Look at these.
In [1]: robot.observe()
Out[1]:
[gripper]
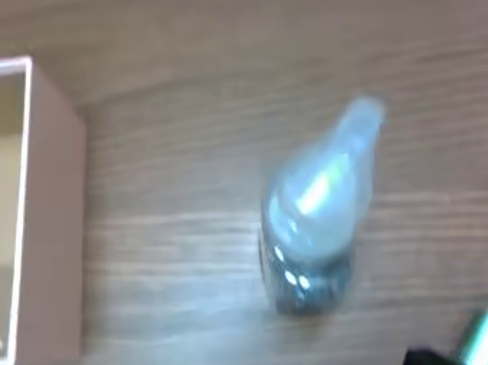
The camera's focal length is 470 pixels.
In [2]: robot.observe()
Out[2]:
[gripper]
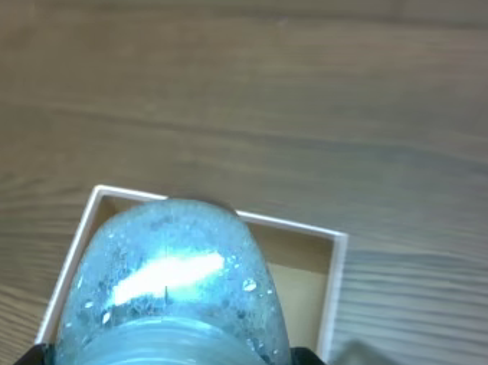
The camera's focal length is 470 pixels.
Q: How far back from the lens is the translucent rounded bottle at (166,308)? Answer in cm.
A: About 8.7 centimetres.
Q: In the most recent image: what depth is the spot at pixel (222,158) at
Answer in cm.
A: About 47.3 centimetres.
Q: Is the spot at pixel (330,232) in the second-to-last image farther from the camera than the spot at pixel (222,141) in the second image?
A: No.
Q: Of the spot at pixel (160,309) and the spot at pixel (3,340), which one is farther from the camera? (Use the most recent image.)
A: The spot at pixel (3,340).
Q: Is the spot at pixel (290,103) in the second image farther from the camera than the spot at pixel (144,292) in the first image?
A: Yes.
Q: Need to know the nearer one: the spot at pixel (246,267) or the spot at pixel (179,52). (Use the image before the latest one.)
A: The spot at pixel (246,267).
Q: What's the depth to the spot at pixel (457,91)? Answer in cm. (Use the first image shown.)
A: About 38.1 centimetres.
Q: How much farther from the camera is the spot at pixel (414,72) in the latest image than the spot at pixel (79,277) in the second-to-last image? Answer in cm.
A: 17.1 centimetres.
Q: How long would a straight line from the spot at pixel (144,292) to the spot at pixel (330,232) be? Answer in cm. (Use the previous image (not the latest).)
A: About 19.0 centimetres.
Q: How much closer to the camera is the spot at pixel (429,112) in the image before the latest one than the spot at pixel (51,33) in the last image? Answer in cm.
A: 19.7 centimetres.
